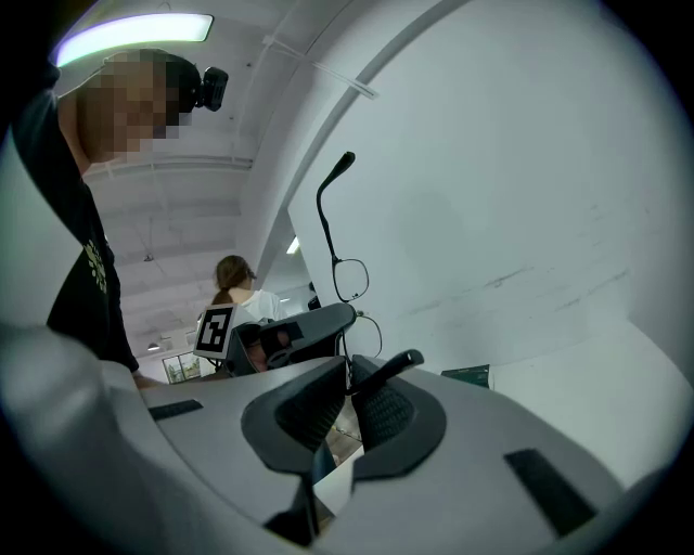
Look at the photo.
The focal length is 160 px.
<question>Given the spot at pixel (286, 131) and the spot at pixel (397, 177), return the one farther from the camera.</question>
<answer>the spot at pixel (286, 131)</answer>
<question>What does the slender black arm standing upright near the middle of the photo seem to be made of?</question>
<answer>Black plastic</answer>
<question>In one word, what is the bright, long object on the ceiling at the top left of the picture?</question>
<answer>Light</answer>
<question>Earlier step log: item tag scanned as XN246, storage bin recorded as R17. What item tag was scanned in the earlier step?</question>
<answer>XN246</answer>
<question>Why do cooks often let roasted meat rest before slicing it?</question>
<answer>Resting helps the meat keep more of its juices when it is cut.</answer>
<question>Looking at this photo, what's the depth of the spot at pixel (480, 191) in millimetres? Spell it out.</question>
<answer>three hundred eighty-two millimetres</answer>
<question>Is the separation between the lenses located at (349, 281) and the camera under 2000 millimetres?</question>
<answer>yes</answer>
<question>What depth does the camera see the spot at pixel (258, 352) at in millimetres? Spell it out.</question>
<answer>one hundred forty-five millimetres</answer>
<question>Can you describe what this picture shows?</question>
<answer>A fisheye view from a gripper shows its dark jaws near a pair of black-framed glasses, with a person in a black shirt on the left, another person with a ponytail in the background, and a plain white wall on the right.</answer>
